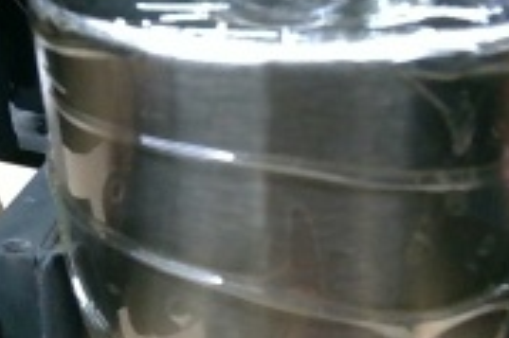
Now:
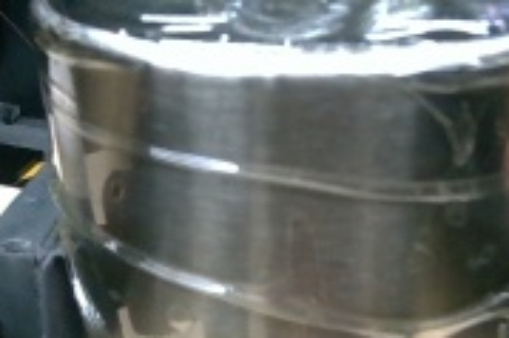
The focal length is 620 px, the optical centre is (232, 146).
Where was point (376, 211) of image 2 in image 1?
moved
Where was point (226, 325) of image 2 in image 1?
moved
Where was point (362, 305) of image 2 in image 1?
moved
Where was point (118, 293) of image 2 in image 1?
on the gripper
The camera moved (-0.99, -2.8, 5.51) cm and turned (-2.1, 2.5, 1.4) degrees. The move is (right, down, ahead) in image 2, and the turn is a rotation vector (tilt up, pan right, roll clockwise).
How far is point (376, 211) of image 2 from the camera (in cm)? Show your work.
Same point in image 1: it moved, so can't triangulate
Estimated depth ≈ 5.5 cm
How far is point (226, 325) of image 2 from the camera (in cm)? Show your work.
Same point in image 1: it moved, so can't triangulate
Estimated depth ≈ 6.2 cm
